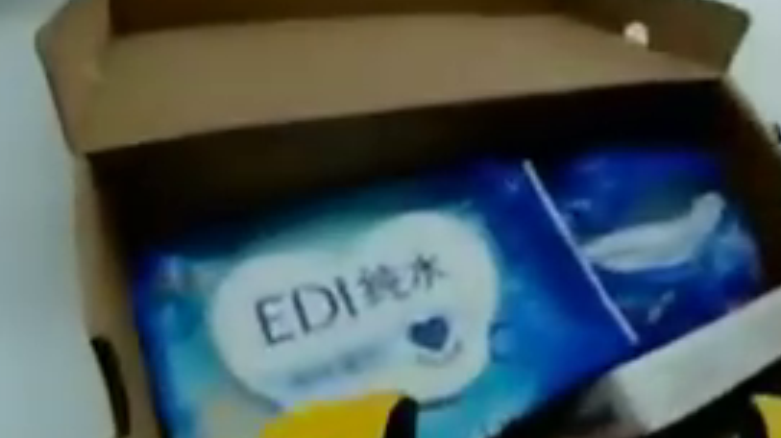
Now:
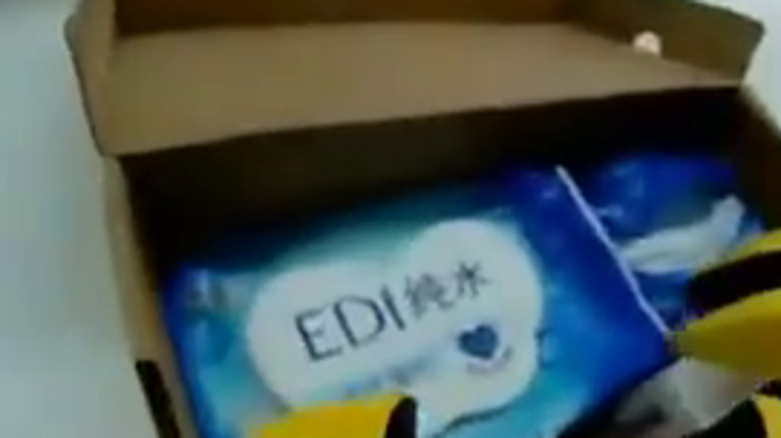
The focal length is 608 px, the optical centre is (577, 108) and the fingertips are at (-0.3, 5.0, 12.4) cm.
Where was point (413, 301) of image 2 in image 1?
[368, 290]
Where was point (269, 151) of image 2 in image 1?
[236, 146]
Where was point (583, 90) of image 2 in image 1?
[559, 84]
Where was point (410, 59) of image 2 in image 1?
[387, 54]
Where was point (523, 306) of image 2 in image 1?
[478, 299]
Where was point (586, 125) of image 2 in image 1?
[563, 118]
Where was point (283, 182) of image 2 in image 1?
[249, 175]
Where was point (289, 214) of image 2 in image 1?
[254, 205]
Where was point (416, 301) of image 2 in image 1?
[371, 290]
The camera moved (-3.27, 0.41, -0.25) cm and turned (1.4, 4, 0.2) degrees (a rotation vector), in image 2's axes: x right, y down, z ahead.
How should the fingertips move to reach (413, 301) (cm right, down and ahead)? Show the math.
Same point in image 1: (368, 290)
Lens distortion: too large to triangulate
Depth by eye ≈ 20.2 cm
Right of the camera ≈ -5.8 cm
Down from the camera ≈ 6.8 cm
From the fingertips = (right, down, depth) − fingertips = (-5.8, 6.8, 20.2) − (-0.3, 5.0, 12.4) = (-5.5, 1.8, 7.8) cm
If I closed now, would that point be between the fingertips? no
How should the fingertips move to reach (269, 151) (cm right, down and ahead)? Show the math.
Same point in image 1: (236, 146)
Lens distortion: too large to triangulate
Depth by eye ≈ 17.3 cm
Right of the camera ≈ -9.7 cm
Down from the camera ≈ 1.3 cm
From the fingertips = (right, down, depth) − fingertips = (-9.7, 1.3, 17.3) − (-0.3, 5.0, 12.4) = (-9.4, -3.7, 4.9) cm
If I closed now, would that point be between the fingertips? no
